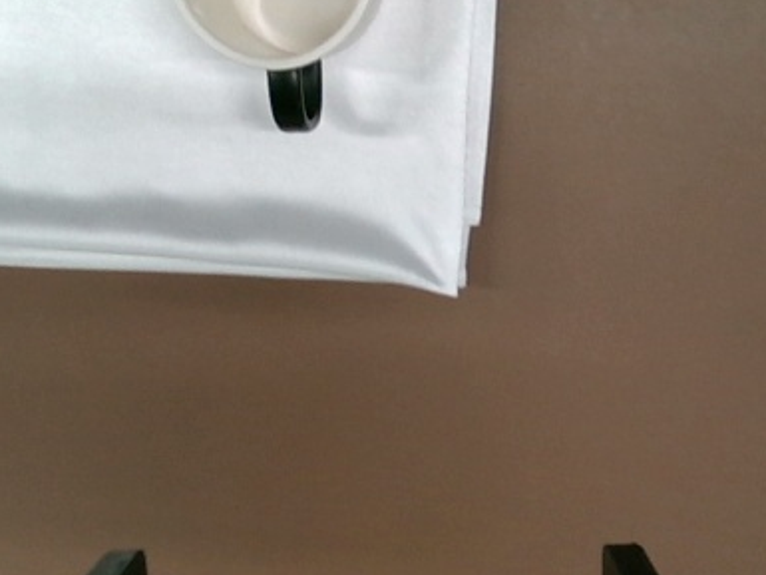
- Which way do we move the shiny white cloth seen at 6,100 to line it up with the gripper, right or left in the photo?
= right
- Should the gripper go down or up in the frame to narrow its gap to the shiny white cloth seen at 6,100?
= up
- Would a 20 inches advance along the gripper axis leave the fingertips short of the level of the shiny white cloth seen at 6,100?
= No.
